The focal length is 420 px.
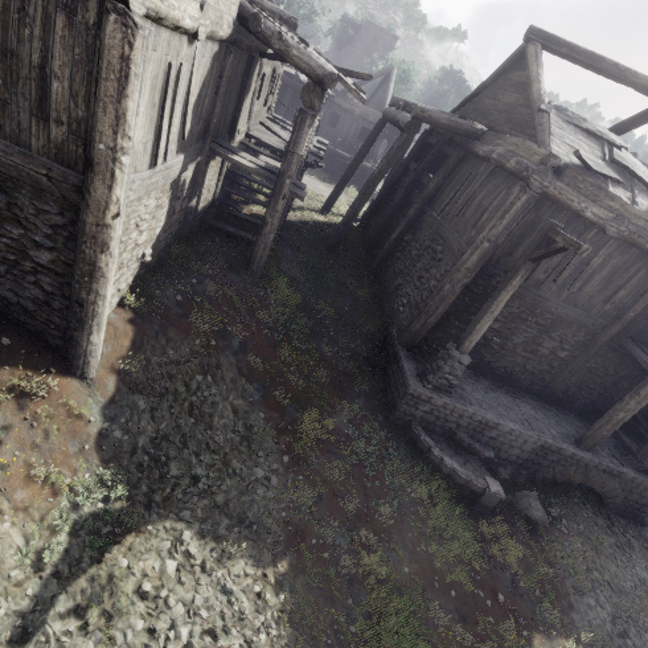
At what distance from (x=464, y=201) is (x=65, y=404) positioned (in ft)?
38.5

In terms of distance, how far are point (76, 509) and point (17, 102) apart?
18.6 feet

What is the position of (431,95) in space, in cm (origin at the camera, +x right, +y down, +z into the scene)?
(1449, -3129, 6014)

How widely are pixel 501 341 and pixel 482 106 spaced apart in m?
8.44

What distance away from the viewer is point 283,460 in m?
8.94

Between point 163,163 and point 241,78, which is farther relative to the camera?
point 241,78

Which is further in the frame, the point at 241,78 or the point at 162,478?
the point at 241,78

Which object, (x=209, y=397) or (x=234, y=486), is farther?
(x=209, y=397)

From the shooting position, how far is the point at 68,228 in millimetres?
5683

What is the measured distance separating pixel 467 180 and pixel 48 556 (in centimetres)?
1404

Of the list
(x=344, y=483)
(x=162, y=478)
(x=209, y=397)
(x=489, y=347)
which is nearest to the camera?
(x=162, y=478)

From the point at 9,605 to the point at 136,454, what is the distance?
2672 millimetres

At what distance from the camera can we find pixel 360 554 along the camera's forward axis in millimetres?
8294

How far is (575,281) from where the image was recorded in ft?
40.2

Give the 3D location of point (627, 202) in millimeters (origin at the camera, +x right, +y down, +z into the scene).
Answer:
(7535, -3023, 11366)

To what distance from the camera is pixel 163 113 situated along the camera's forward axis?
21.7ft

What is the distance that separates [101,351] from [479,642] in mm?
8841

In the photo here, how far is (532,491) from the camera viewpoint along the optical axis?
11.5m

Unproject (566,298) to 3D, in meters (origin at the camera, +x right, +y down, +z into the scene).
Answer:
(6.77, -0.72, 12.59)

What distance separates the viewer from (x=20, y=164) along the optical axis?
5.26 metres

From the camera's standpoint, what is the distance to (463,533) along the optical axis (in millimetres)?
9527

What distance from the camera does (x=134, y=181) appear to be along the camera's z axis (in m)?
6.43

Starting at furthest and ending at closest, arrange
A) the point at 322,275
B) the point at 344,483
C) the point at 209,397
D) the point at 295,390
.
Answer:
the point at 322,275
the point at 295,390
the point at 344,483
the point at 209,397
